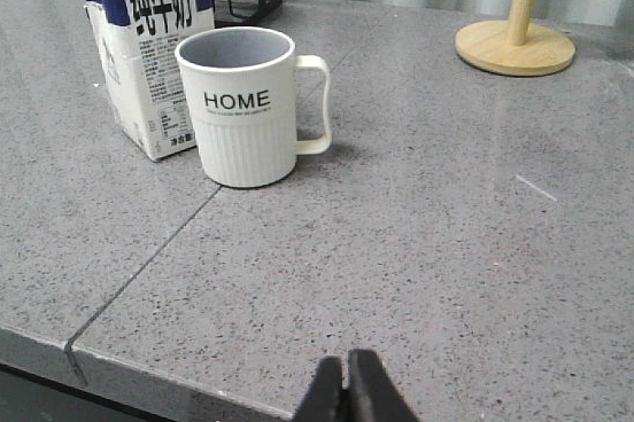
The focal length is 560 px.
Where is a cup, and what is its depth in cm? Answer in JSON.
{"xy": [236, 70], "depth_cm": 36.9}
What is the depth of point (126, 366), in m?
0.31
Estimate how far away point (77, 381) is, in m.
0.34
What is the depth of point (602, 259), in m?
0.36
